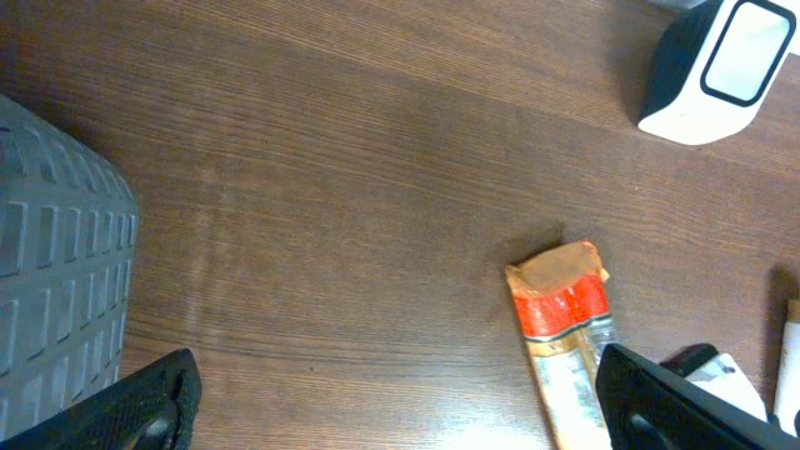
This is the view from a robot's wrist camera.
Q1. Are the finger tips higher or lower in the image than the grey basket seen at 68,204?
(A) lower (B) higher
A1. A

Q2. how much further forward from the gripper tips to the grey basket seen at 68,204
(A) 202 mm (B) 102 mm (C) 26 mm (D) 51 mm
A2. B

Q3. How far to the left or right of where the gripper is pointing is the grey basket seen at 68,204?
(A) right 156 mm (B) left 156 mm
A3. B

